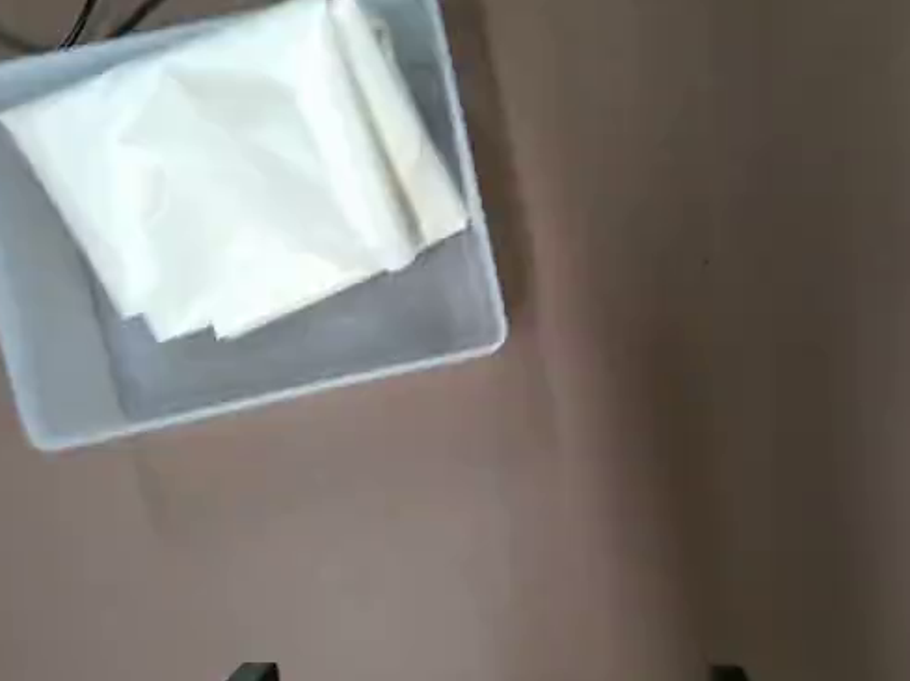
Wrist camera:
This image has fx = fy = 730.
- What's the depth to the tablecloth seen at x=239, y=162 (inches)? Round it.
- 19 inches
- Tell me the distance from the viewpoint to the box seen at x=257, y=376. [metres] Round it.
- 0.57 metres
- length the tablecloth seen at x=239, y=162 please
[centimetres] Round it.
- 25 centimetres
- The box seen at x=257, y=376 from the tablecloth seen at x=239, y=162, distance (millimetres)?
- 164 millimetres
